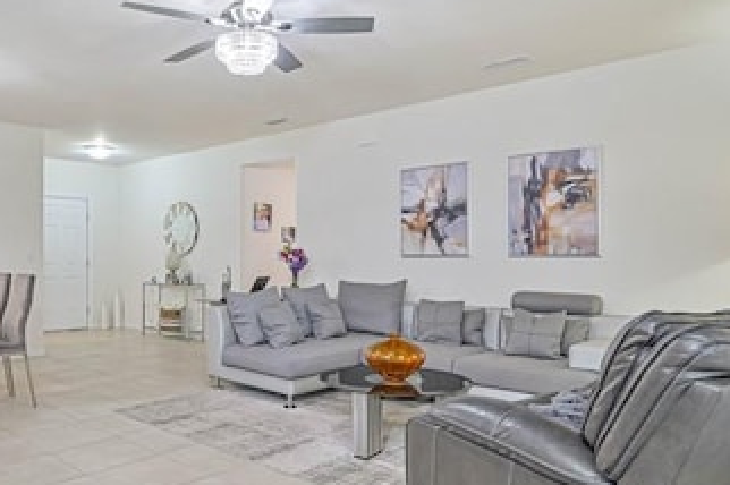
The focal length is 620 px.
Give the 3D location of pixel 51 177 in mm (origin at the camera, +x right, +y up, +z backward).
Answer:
(-4616, 952, -8324)

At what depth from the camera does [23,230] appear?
6212 mm

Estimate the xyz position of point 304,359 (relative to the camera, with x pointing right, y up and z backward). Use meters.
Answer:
(-0.50, -0.90, -4.71)

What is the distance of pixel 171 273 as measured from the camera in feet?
27.4

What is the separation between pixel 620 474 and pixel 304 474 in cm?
180

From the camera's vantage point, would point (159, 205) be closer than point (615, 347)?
No

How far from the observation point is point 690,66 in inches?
189

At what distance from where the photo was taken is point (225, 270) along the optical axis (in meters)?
7.83

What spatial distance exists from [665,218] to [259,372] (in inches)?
124

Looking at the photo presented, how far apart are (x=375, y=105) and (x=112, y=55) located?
2.69m

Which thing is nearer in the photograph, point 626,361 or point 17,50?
point 626,361

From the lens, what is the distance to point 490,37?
4.30 m

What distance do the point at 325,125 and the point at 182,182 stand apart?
8.66ft

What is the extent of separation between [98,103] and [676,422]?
17.1 ft

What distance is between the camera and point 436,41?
14.2 feet

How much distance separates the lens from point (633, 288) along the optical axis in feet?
16.4

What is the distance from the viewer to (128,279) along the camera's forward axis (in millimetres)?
9012

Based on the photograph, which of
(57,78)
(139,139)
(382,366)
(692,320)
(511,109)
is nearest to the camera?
(692,320)

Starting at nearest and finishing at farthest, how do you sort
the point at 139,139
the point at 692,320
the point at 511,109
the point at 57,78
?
the point at 692,320
the point at 57,78
the point at 511,109
the point at 139,139

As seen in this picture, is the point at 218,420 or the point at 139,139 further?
the point at 139,139

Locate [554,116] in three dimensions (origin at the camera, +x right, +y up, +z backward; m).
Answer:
(1.43, 1.00, -5.37)

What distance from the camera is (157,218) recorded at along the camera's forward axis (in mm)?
8698

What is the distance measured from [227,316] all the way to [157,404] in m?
0.98
